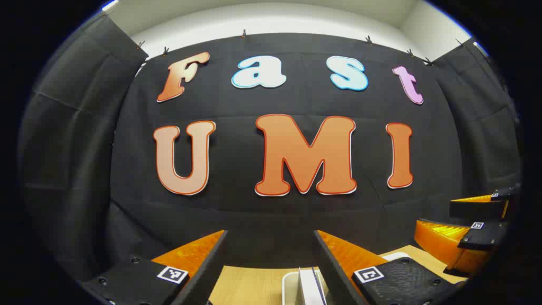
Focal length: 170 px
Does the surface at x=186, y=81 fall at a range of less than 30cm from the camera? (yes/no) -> no
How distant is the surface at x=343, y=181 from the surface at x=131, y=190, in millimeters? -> 792mm
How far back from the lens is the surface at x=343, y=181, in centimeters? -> 46.8cm
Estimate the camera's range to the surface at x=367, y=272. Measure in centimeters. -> 5.3cm
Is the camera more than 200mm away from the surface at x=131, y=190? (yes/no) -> yes
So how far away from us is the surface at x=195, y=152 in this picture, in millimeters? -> 510mm
